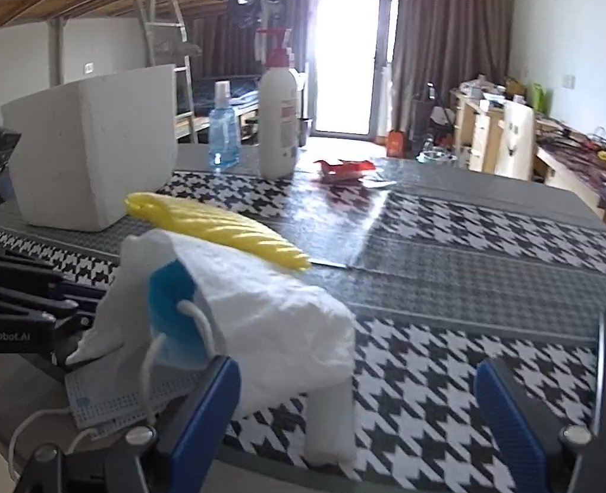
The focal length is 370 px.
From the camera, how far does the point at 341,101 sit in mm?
3858

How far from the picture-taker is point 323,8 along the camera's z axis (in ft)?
11.17

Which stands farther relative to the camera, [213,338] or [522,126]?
[522,126]

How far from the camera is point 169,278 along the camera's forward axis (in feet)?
0.49

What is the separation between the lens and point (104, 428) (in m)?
0.16

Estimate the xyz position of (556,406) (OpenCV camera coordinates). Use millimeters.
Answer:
(146, 94, 160)

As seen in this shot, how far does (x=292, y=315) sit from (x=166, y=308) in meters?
0.06

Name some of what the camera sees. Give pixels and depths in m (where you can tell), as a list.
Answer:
- blue face mask (118, 401): 0.163 m
- tissue (267, 310)

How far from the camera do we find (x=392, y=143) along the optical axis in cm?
335.5

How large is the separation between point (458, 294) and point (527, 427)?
0.21 meters

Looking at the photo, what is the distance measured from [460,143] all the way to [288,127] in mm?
2431

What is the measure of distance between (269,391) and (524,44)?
3.52m

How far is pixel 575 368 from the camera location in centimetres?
18.3

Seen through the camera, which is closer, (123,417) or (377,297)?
(123,417)

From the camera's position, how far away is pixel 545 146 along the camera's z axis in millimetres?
858

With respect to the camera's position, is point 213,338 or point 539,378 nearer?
point 213,338

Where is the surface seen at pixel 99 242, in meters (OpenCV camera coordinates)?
(-0.218, -0.006, 0.345)

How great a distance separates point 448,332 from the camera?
8.90 inches
